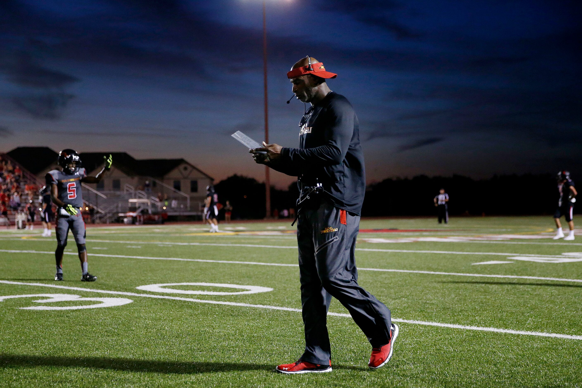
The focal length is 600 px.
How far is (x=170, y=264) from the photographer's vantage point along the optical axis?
11.2 metres

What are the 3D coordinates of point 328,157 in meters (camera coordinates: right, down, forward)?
(0.23, -0.22, 3.68)

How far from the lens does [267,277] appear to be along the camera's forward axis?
351 inches

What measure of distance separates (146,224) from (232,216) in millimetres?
18862

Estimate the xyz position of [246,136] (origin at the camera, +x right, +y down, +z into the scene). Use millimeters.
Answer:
(-289, -377, 3951)

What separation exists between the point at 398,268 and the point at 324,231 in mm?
6527

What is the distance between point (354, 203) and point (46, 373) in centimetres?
229

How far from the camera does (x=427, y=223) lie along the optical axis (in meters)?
33.6

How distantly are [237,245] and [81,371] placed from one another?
472 inches

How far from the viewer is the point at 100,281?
28.8 feet

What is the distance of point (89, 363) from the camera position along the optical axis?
4152 millimetres

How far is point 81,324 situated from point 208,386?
2424mm

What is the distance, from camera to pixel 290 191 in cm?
6719

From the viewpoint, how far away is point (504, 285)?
7938mm

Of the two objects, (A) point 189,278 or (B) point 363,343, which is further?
(A) point 189,278

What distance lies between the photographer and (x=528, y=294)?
7.14 meters

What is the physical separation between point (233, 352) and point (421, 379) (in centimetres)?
141

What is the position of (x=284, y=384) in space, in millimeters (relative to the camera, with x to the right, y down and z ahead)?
(-38, 1152, 3656)

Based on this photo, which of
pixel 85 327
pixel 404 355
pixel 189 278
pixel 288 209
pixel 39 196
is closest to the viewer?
pixel 404 355

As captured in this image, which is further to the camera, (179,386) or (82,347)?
(82,347)

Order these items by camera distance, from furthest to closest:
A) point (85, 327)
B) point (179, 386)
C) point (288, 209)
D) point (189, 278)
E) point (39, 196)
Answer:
point (288, 209) → point (39, 196) → point (189, 278) → point (85, 327) → point (179, 386)

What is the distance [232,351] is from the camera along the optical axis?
4.45m

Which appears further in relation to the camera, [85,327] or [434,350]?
[85,327]
